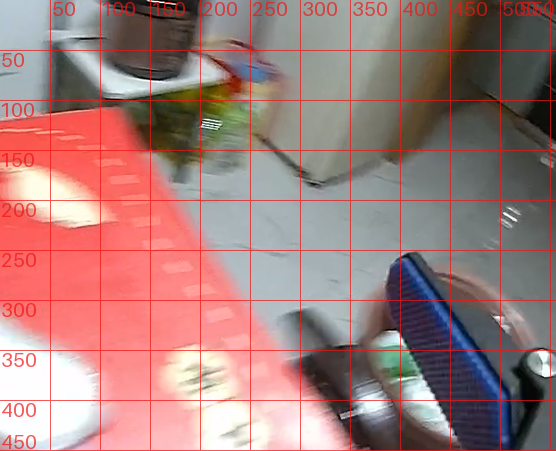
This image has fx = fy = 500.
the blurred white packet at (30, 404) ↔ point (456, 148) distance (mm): 2519
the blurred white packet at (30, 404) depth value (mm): 299
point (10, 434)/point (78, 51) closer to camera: point (10, 434)
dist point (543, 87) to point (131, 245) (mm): 3130
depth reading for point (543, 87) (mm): 2810
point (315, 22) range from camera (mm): 1580
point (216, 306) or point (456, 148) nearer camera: point (216, 306)
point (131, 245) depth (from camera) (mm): 464
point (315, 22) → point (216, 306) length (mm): 1377
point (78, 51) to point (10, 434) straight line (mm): 1201
